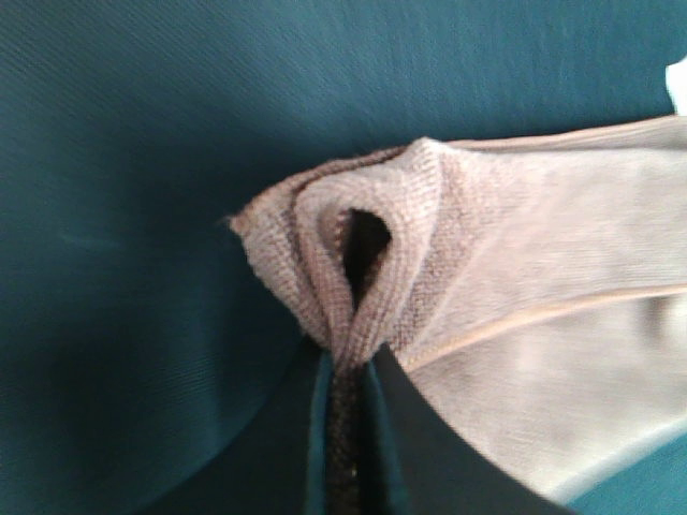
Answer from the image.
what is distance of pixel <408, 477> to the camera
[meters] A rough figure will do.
It's roughly 0.07 m from the lens.
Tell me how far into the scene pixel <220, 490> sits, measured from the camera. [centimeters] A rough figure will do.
6 cm.
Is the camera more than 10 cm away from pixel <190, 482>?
No.
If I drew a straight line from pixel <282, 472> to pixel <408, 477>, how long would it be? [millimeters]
Close to 16 mm.
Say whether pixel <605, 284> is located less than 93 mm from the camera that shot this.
No.
